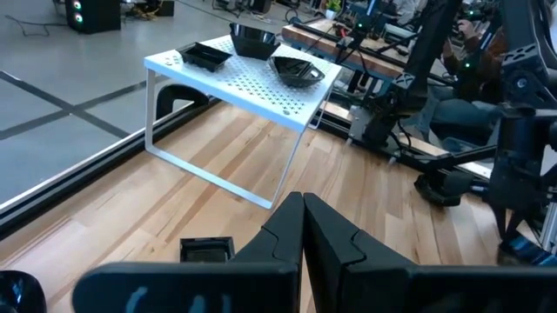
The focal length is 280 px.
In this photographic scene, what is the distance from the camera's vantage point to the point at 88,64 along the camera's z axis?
2377mm

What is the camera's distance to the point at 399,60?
162.2 centimetres

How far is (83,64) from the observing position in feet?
7.77

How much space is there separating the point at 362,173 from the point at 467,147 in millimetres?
1708

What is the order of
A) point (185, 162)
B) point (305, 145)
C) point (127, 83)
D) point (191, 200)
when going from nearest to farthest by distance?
point (191, 200) < point (185, 162) < point (305, 145) < point (127, 83)

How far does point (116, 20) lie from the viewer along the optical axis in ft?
10.11

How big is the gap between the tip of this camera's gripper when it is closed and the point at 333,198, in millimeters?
393

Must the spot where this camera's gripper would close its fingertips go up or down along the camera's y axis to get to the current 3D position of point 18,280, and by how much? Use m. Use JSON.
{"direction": "down", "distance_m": 0.085}

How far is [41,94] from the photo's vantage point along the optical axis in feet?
6.19

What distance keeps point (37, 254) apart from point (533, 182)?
618mm

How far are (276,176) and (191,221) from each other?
6.90 inches

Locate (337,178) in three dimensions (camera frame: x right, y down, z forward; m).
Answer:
(0.109, 0.038, 0.543)

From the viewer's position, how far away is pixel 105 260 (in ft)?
0.99

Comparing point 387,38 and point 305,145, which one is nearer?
point 305,145

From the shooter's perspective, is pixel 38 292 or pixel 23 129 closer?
pixel 38 292

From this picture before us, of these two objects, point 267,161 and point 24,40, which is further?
point 24,40

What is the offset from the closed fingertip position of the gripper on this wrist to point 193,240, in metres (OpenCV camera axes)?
(-0.114, 0.079, 0.228)

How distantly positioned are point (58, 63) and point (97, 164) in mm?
2568

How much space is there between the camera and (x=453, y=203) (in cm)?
55.2

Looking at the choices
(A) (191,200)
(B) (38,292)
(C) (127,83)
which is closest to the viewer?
(B) (38,292)

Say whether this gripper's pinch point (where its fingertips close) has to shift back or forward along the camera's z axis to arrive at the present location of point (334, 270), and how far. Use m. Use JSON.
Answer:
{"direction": "back", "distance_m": 0.042}

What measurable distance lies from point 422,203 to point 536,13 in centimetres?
34.6

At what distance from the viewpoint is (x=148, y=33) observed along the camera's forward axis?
3.33 meters

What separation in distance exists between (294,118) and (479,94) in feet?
6.02

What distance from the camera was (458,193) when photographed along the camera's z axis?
0.49 meters

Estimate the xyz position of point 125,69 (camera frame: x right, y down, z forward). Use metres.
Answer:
(-1.372, -0.790, 2.486)

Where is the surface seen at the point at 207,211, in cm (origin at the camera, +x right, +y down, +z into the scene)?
(-10.1, 7.4, 39.2)
